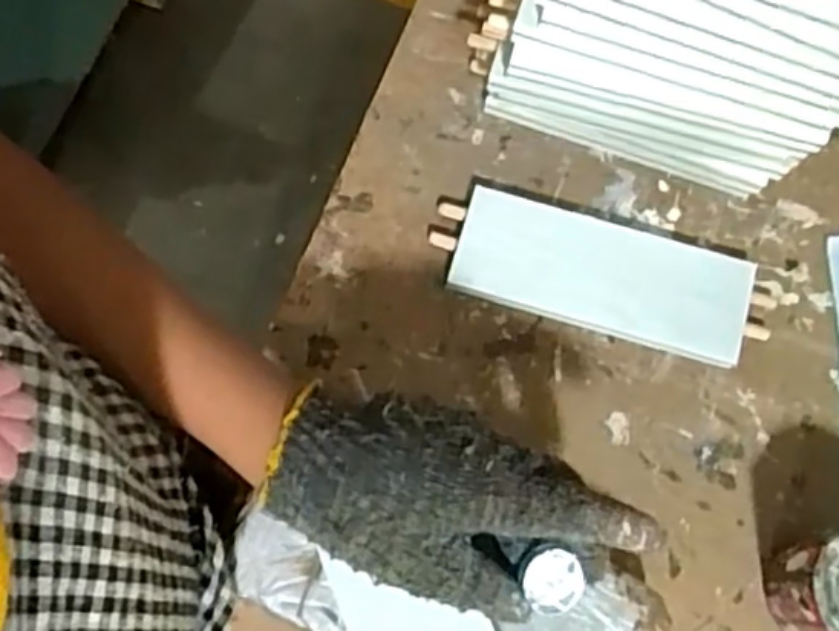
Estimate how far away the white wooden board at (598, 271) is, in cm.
53.2
